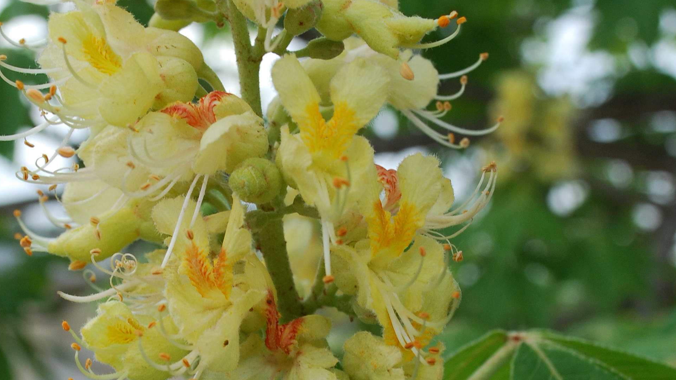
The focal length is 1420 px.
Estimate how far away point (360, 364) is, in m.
0.25
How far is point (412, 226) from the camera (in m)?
0.25
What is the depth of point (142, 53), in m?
0.24
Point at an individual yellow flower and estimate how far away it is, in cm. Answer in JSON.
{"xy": [329, 139], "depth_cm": 23.7}
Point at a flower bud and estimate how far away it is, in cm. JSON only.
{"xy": [105, 234], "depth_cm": 25.6}
